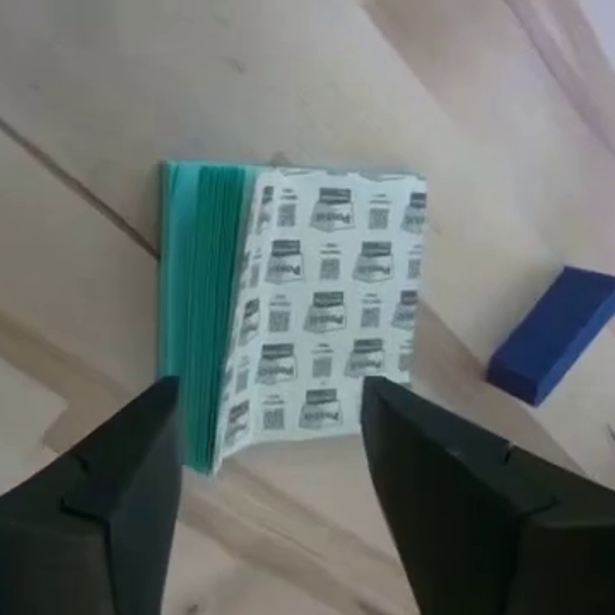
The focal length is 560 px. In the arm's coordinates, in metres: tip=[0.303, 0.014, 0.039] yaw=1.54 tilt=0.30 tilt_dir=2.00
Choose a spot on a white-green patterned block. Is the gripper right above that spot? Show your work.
White-green patterned block: pixel (304, 308)
Spot straight below the gripper: (241, 354)
Error right in the picture ≈ 0.022 m
Error up in the picture ≈ 0.008 m
Picture right, in the arm's axes = (cos(yaw), sin(yaw)) = (cos(1.54), sin(1.54)) = (0.031, 1.000)
Picture up, in the arm's axes = (-sin(yaw), cos(yaw)) = (-1.000, 0.031)
Move = error right * picture right + error up * picture up = 0.022 * (0.031, 1.000) + 0.008 * (-1.000, 0.031) = (-0.007, 0.022) m
New position = tip + move = (0.303, 0.014) + (-0.007, 0.022) = (0.296, 0.036) m
Length of the move = sqrt((-0.007)^2 + 0.022^2) = 0.023 m
Lined up (within 0.02 m)? 0.023 >= 0.02, so no
